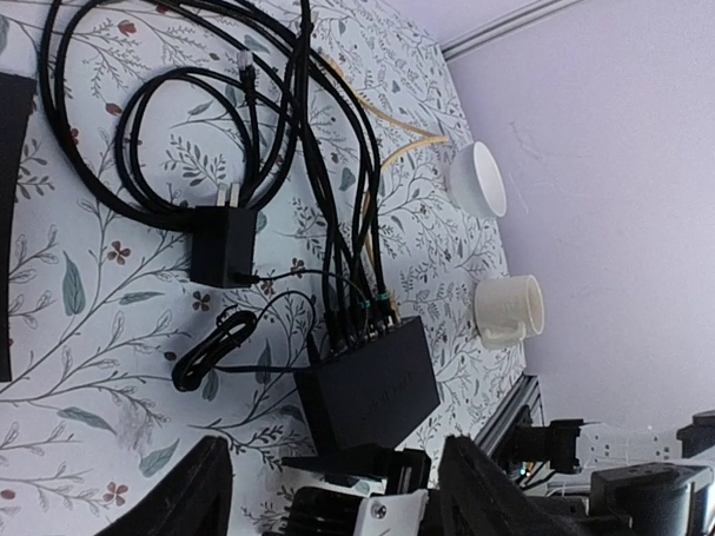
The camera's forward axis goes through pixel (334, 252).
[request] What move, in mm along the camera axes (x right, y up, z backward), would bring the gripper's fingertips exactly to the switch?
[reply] [27, -58, -220]
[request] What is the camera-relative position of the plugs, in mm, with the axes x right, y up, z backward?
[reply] [23, -58, -343]
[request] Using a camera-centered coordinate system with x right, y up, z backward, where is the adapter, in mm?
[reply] [-67, 5, -233]
